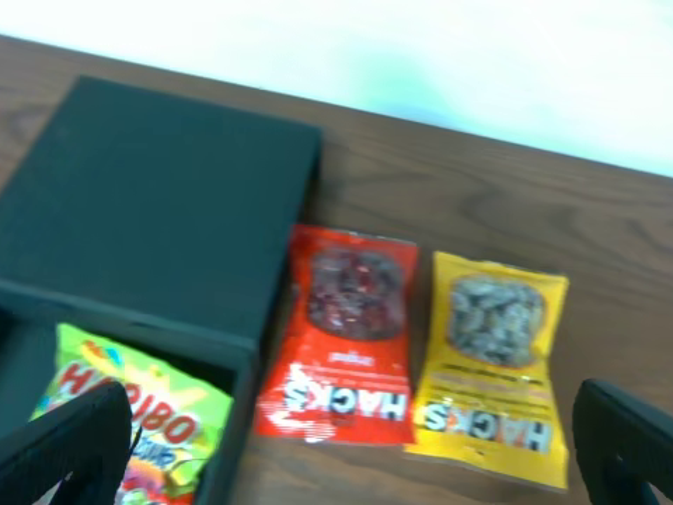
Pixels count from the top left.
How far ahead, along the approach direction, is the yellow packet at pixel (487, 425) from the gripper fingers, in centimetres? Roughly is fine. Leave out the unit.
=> 18
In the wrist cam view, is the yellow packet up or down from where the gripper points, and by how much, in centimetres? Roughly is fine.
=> down by 18
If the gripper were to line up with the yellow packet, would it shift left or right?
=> right
